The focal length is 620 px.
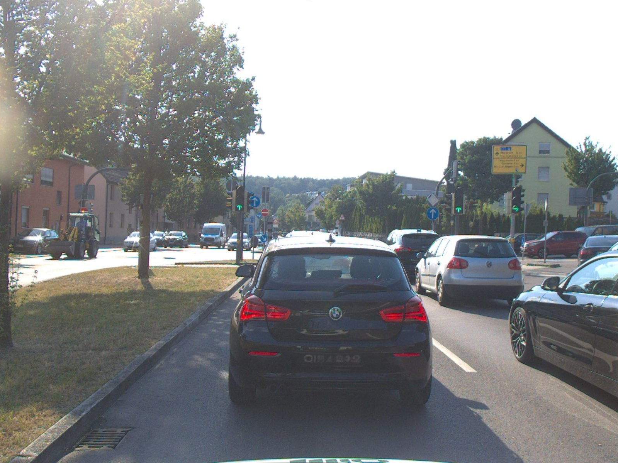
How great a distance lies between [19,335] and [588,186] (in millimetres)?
54206

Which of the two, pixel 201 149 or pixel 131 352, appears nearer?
pixel 131 352

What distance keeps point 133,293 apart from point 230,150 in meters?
4.56

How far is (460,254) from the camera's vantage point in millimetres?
12889

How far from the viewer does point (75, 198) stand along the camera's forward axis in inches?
1777

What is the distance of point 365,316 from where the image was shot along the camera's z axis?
191 inches

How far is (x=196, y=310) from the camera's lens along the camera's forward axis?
35.9ft

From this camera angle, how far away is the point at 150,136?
55.3 feet

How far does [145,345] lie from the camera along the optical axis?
24.4ft

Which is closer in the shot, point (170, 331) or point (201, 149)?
point (170, 331)

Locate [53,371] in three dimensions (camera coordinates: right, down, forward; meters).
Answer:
(-2.49, 1.30, 6.07)

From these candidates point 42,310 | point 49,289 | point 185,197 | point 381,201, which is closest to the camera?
point 42,310

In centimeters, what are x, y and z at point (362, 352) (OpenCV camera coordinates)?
(41, 89, 480)

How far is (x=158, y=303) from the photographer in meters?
11.7

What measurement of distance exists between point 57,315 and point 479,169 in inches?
1858

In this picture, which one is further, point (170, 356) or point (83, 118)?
point (170, 356)

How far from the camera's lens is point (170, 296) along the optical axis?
42.4ft

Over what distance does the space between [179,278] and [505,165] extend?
1645 centimetres

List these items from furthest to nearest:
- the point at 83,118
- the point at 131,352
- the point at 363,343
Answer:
the point at 131,352 > the point at 83,118 > the point at 363,343

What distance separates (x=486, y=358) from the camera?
25.5 feet

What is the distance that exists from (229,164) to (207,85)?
2.60 meters

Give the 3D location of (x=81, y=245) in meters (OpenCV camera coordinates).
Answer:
(-11.99, 0.71, 32.79)

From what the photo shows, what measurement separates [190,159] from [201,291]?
17.0 ft
